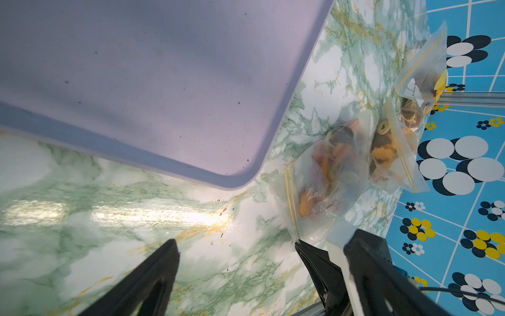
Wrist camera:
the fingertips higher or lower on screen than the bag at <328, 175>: lower
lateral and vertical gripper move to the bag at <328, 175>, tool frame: right: 11 cm / down: 8 cm
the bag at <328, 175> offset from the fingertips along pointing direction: 18 cm
